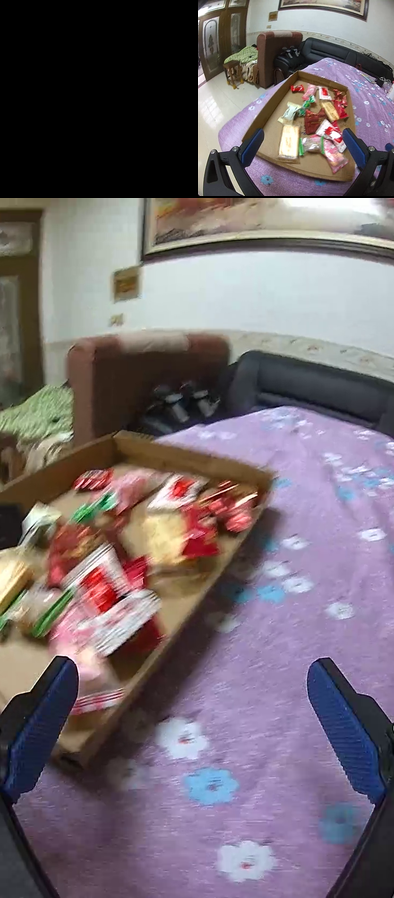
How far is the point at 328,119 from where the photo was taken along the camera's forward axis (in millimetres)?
202

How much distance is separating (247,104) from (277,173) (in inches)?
53.70

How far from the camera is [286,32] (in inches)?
48.52

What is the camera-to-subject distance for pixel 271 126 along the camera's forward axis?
0.641ft

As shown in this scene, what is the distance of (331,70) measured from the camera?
50.3 cm

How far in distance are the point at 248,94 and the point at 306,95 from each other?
57.46 inches

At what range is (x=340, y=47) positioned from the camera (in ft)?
4.242

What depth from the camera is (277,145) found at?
0.164 m

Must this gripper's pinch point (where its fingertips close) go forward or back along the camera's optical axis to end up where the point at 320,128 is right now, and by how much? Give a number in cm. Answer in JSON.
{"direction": "forward", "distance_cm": 5.6}

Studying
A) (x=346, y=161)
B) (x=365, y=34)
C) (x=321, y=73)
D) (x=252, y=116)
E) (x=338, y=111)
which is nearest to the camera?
(x=346, y=161)

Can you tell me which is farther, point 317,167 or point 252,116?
point 252,116

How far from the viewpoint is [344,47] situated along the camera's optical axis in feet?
4.243

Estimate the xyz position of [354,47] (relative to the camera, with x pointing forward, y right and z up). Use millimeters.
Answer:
(1278, 1056, 957)

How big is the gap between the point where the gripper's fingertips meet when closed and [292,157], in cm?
6.9

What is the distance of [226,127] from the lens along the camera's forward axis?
0.177 metres

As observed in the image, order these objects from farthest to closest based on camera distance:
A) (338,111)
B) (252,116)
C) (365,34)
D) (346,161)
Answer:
1. (365,34)
2. (338,111)
3. (252,116)
4. (346,161)

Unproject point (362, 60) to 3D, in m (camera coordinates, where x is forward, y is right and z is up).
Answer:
(1.155, 1.080, 0.638)

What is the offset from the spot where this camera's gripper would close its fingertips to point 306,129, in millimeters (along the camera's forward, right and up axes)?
(63, 12, -28)

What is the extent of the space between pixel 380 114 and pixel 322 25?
1.843 m

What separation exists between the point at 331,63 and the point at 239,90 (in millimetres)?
1605

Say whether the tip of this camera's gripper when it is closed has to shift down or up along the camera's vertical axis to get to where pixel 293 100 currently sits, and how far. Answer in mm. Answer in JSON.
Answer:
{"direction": "up", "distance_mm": 31}

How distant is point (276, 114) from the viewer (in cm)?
22.4

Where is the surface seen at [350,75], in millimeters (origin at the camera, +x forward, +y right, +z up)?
(502, 345, 145)

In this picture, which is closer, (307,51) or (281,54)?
(281,54)

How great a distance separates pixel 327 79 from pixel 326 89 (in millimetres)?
39

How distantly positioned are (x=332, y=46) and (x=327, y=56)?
215 millimetres

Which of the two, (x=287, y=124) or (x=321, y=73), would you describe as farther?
(x=321, y=73)
